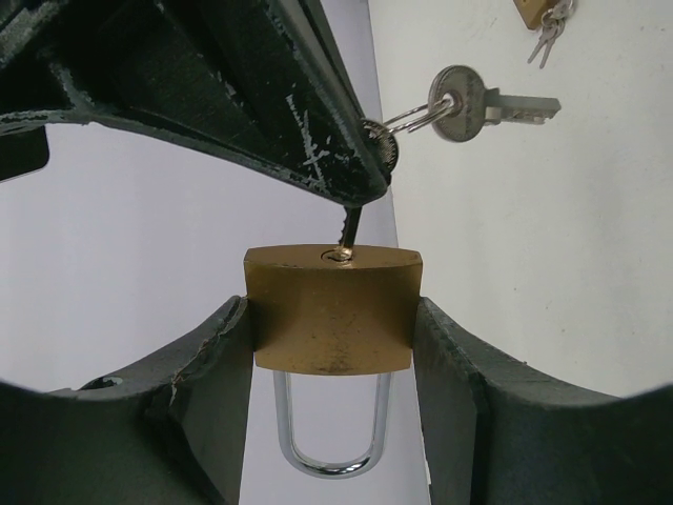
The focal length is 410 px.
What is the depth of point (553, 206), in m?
0.396
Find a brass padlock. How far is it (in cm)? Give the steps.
Position in the image: (330, 316)
Endpoints: (251, 310), (415, 310)
Size in pixels = 415 − 251 = 164 px
True size ≈ 5.2 cm
Depth = focal length × true size / size in pixels = 410 × 5.2 / 164 = 13.0 cm
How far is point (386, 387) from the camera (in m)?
0.162
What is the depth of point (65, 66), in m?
0.105
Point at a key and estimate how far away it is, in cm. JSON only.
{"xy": [480, 105], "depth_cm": 11.2}
